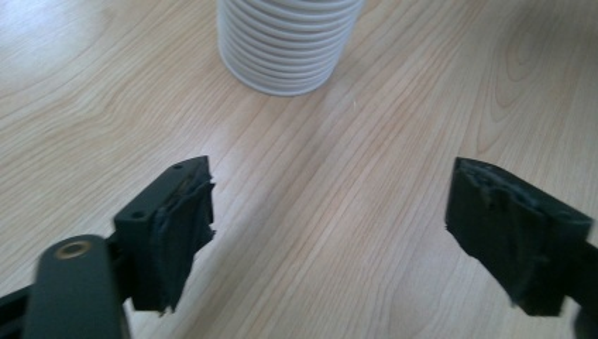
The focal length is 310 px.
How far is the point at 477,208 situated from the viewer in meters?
0.075

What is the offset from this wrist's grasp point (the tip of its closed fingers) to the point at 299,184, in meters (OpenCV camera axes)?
(-0.010, 0.005, 0.045)

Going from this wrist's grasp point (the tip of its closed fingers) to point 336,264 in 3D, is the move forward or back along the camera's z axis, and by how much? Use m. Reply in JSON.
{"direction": "forward", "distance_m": 0.033}

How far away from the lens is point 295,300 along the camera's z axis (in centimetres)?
13.5

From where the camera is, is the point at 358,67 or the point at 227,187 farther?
the point at 358,67

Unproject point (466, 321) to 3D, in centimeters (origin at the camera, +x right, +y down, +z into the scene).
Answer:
(8.1, 7.3, 14.7)

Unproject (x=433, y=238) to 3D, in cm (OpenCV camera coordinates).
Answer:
(7.1, 3.6, 16.0)

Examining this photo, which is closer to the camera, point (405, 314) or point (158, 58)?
point (405, 314)

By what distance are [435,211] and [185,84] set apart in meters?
0.152

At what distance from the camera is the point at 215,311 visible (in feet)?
0.418

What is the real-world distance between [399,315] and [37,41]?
0.745 feet

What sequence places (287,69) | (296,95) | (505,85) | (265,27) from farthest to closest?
(505,85)
(296,95)
(287,69)
(265,27)

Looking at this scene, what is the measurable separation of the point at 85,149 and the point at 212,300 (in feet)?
0.300

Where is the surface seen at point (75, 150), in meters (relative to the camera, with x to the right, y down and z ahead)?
(-0.104, -0.009, 0.141)

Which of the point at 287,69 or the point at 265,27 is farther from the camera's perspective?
the point at 287,69

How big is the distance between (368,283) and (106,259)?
0.380ft

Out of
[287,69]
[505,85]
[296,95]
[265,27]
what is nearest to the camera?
[265,27]

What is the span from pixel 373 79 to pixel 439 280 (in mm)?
121

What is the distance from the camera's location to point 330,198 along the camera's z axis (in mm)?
157

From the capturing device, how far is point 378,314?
14.0cm

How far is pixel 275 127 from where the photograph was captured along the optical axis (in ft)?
0.545

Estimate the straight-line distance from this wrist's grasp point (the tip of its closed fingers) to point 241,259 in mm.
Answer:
58

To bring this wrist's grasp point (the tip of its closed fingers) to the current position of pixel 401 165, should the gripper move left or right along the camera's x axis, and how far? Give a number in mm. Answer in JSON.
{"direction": "right", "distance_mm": 48}

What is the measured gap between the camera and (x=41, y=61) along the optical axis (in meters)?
0.154

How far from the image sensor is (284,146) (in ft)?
0.534

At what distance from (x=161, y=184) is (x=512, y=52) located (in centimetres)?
26.7

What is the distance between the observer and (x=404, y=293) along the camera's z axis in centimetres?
14.6
